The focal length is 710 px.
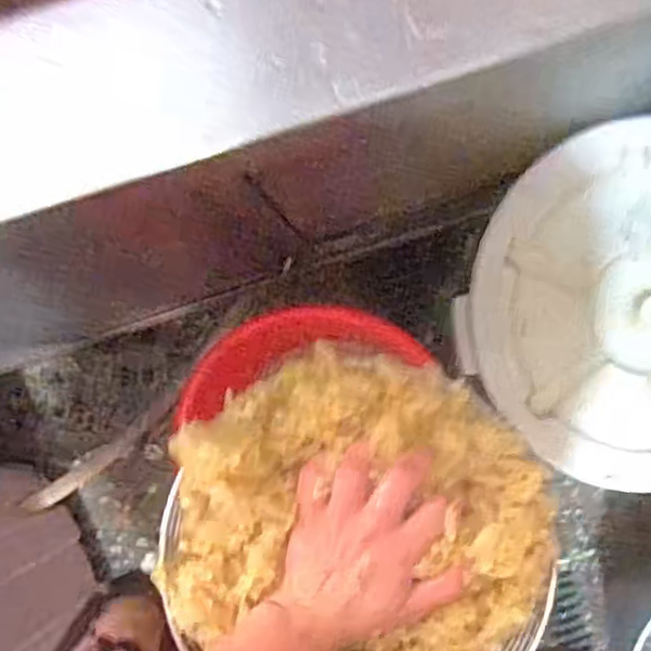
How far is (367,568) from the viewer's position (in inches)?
16.54

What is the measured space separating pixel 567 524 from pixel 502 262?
0.571 m

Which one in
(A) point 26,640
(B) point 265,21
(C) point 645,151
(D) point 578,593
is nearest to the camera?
(B) point 265,21

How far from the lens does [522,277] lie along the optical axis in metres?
0.738

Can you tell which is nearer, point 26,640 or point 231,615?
point 231,615

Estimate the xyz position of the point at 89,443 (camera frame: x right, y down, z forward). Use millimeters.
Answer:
(-353, 187, 1161)

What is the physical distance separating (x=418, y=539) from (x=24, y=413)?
873mm

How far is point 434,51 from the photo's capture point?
36.3cm

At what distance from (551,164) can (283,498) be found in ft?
1.550

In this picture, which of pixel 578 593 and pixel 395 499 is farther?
pixel 578 593

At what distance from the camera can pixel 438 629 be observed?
42.4cm

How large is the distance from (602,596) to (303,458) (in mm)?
857

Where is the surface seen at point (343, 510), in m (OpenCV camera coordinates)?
(0.011, 0.113, 0.430)

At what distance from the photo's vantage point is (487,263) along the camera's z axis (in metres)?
0.735

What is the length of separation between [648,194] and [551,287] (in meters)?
0.138

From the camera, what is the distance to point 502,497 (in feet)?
1.420

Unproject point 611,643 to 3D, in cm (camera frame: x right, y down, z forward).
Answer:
(46.3, 51.8, 105.1)

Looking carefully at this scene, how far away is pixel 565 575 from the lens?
1.092 meters

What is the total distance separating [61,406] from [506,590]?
0.899 meters

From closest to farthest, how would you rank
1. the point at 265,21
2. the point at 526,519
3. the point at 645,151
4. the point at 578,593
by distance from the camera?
the point at 265,21
the point at 526,519
the point at 645,151
the point at 578,593

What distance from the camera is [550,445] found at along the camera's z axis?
2.389ft

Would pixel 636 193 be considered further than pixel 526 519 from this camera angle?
Yes

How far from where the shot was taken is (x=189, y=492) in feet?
1.482
